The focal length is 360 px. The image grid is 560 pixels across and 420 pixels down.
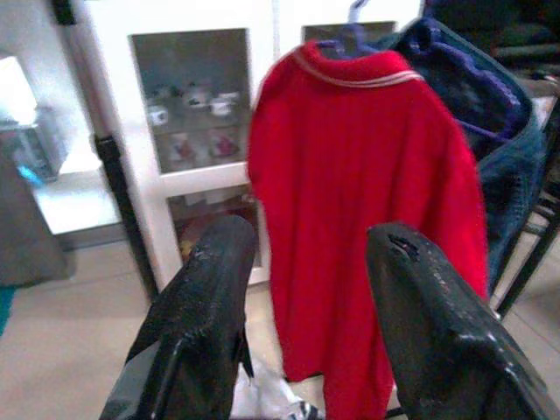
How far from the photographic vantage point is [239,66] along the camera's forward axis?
766mm

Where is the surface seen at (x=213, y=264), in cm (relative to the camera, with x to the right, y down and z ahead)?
(-1.4, 1.1, 7.3)

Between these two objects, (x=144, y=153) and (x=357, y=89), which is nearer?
(x=357, y=89)

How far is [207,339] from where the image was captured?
6.1 cm

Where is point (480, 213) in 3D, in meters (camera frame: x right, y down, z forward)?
(0.180, 0.001, 0.322)

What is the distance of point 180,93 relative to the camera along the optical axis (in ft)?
2.601

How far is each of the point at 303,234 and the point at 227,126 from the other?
429mm

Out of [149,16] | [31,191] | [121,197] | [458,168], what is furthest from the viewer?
[31,191]

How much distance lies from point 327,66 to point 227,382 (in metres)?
0.386

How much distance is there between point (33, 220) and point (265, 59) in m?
0.739

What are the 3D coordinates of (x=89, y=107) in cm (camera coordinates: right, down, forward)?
(-20.4, -11.0, 36.7)

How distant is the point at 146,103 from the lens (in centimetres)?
75.6

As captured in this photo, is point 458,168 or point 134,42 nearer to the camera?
point 458,168

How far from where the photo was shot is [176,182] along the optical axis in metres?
0.832

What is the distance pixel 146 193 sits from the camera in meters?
0.820

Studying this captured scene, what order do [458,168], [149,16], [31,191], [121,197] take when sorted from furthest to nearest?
[31,191], [149,16], [121,197], [458,168]

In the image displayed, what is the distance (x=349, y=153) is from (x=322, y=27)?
1.546ft

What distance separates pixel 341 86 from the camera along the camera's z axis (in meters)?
0.392

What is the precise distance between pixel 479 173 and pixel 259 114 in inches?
12.89

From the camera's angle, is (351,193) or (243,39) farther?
(243,39)

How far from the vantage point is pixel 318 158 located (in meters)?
0.463

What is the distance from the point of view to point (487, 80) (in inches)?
14.10

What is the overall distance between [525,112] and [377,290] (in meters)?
0.353
